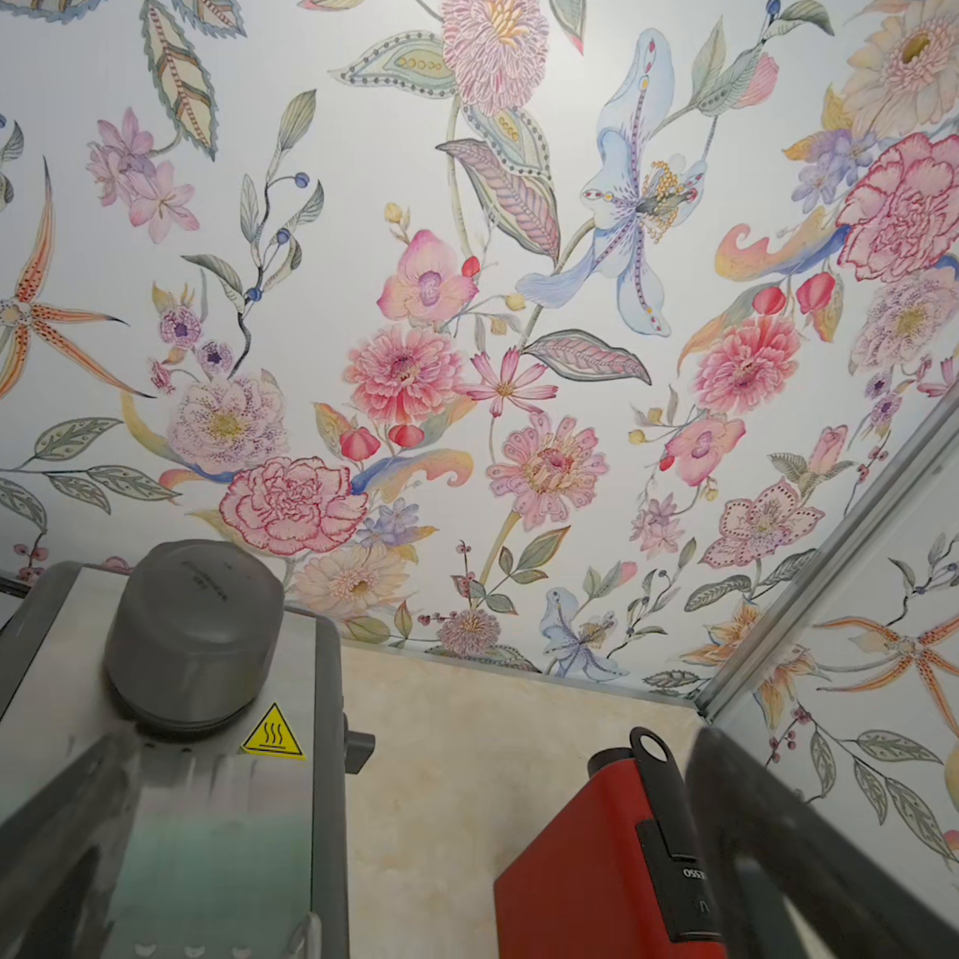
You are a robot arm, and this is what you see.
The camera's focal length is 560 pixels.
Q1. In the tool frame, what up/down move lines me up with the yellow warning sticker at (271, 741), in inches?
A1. It's 6 in down in the gripper's frame.

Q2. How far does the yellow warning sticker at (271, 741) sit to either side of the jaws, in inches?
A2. That's 3 in left.

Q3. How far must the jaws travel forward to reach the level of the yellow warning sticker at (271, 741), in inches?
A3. Roughly 4 in ahead of the tips.

